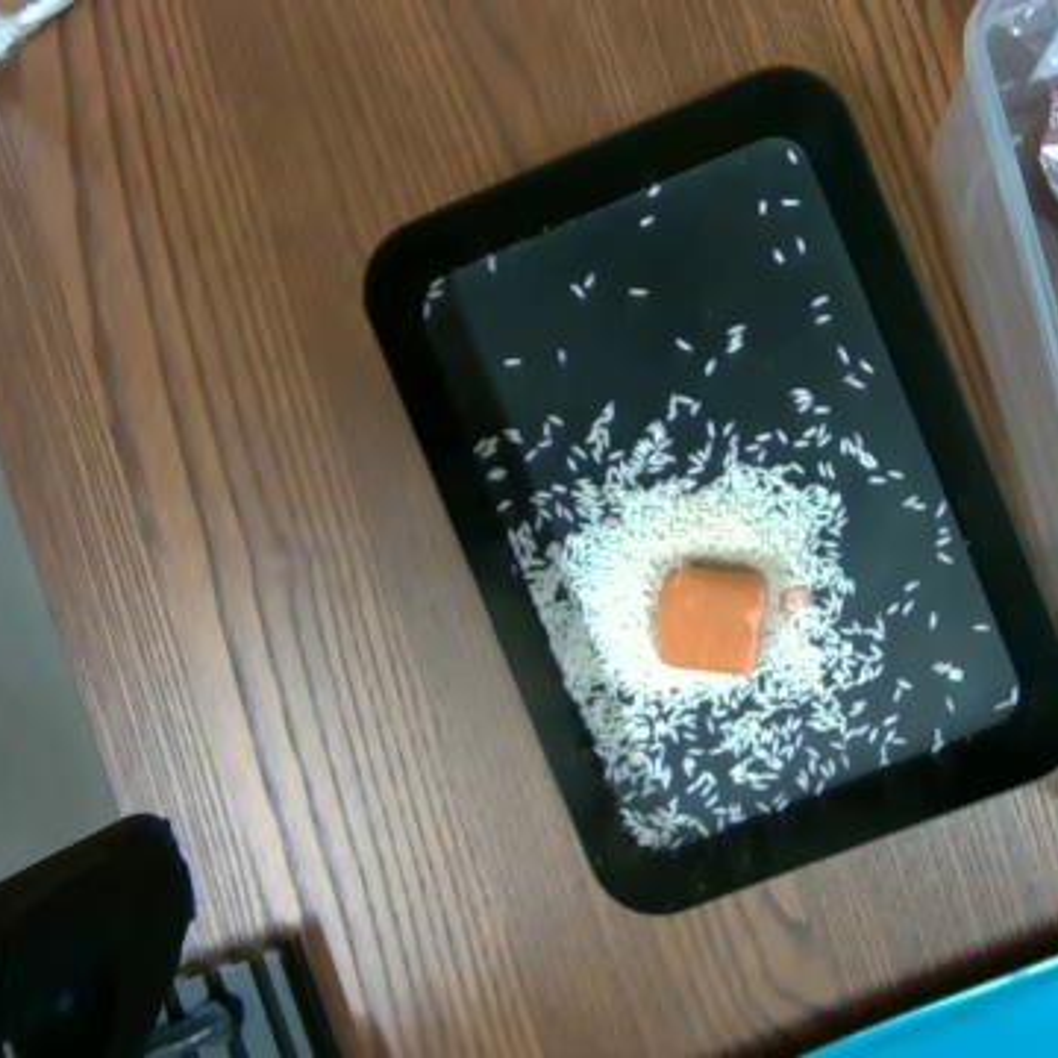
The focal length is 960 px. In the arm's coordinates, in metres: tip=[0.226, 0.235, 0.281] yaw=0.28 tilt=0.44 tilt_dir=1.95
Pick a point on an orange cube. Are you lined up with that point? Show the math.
Orange cube: pixel (712, 601)
Where the gripper would land: (668, 611)
Offset right in the image ≈ 0.017 m
Offset up in the image ≈ 0.005 m
Image right, in the arm's axes = (cos(yaw), sin(yaw)) = (cos(0.28), sin(0.28)) = (0.961, 0.276)
Image up, in the arm's axes = (-sin(yaw), cos(yaw)) = (-0.276, 0.961)
Move = offset right × image right + offset up × image up = 0.017 × (0.961, 0.276) + 0.005 × (-0.276, 0.961) = (0.015, 0.009) m
Target = tip + move = (0.226, 0.235) + (0.015, 0.009) = (0.241, 0.244) m
Distance to move = √(0.015² + 0.009²) = 0.017 m
Lined up (within 0.02 m)? 0.017 < 0.02, so yes
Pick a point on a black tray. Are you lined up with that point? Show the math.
Black tray: pixel (777, 104)
Where the gripper would land: (668, 611)
Offset right in the image ≈ 0.039 m
Offset up in the image ≈ 0.195 m
Image right, in the arm's axes = (cos(yaw), sin(yaw)) = (cos(0.28), sin(0.28)) = (0.961, 0.276)
Image up, in the arm's axes = (-sin(yaw), cos(yaw)) = (-0.276, 0.961)
Move = offset right × image right + offset up × image up = 0.039 × (0.961, 0.276) + 0.195 × (-0.276, 0.961) = (-0.016, 0.198) m
Target = tip + move = (0.226, 0.235) + (-0.016, 0.198) = (0.210, 0.433) m
Distance to move = √((-0.016)² + 0.198²) = 0.199 m
Lined up (within 0.02 m)? 0.199 ≥ 0.02, so no
